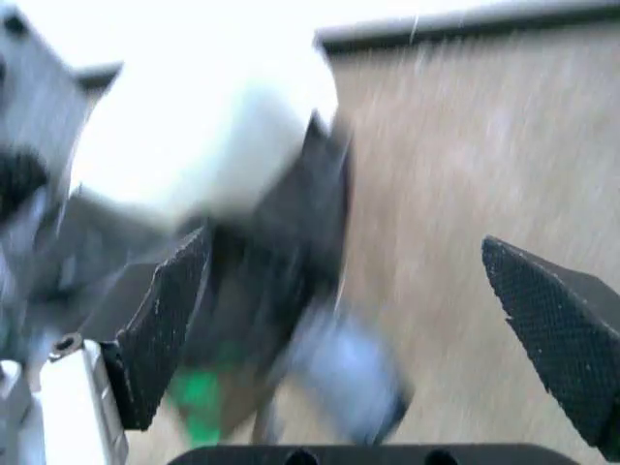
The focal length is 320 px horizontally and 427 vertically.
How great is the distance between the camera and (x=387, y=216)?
1.640ft

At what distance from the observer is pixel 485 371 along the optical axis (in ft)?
1.324

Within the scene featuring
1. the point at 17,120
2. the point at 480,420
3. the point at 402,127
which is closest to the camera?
the point at 480,420

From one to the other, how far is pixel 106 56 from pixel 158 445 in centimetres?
62.2

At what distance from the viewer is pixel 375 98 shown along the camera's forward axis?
0.578 m

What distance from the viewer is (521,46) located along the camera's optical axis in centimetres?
54.4

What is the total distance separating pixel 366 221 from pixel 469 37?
312 mm

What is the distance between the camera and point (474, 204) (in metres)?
0.474

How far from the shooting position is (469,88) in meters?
0.539

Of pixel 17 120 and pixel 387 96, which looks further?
pixel 17 120

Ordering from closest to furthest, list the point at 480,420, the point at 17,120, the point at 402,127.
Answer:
the point at 480,420, the point at 402,127, the point at 17,120

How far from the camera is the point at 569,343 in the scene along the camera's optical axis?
0.255ft

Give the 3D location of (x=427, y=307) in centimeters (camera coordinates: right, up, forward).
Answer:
(16.8, -7.9, 44.4)

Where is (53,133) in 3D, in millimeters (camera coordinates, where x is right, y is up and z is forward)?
(-638, 187, 782)

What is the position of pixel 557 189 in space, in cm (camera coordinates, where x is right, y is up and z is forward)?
(36.1, 4.7, 45.5)

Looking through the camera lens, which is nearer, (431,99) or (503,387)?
(503,387)

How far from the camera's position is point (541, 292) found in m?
0.087

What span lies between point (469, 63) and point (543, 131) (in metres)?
0.150

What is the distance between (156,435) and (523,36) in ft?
2.543

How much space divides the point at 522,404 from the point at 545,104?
35.3cm

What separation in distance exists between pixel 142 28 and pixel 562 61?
769mm

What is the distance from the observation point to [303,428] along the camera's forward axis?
0.433 meters
